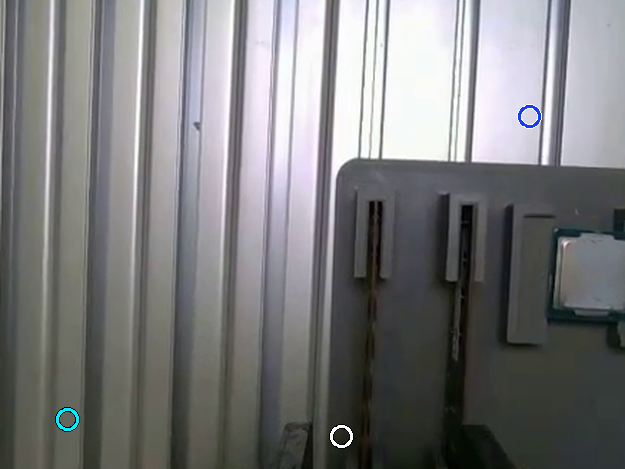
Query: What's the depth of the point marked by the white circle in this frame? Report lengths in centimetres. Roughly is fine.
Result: It's roughly 24 cm from the lens.
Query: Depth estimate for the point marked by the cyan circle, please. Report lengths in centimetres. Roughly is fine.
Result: Close to 26 cm.
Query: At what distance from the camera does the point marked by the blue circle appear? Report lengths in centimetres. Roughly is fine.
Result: Its depth is about 24 cm.
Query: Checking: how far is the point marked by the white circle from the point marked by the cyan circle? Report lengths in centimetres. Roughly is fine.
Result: Around 12 cm, point to point.
